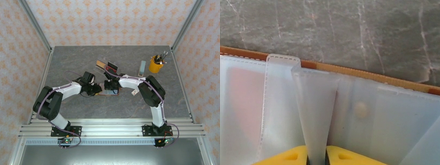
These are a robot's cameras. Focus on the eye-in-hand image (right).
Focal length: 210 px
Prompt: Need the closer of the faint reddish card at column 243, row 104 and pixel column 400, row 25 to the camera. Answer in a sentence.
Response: Looking at the faint reddish card at column 243, row 104 and pixel column 400, row 25, the camera sits closer to pixel column 400, row 25.

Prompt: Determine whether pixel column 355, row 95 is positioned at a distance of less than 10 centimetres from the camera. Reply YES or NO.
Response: YES

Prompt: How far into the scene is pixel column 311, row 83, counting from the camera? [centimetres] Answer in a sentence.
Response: The z-distance from the camera to pixel column 311, row 83 is 8.9 centimetres.

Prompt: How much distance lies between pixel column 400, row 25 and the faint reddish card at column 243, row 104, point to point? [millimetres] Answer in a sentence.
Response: The distance from pixel column 400, row 25 to the faint reddish card at column 243, row 104 is 80 millimetres.

